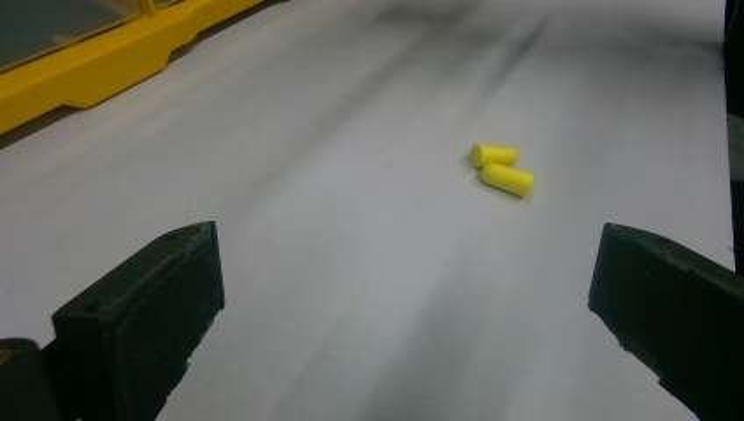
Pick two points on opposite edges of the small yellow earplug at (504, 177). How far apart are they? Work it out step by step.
Actual size ≈ 2.5 cm
Edge pixels: (481, 170), (531, 186)
Size in pixels = √((531 - 481)² + (186 - 170)²) = 52 px
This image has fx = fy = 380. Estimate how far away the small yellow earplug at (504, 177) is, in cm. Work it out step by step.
Distance = focal length · actual size / size in pixels = 380 · 2.5 / 52 = 18.3 cm
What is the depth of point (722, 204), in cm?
21.2
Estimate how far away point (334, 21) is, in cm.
28.5
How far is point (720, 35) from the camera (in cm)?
35.0
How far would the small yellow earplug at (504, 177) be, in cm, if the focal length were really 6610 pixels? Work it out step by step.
Distance = focal length · actual size / size in pixels = 6610 · 2.5 / 52 = 317.8 cm
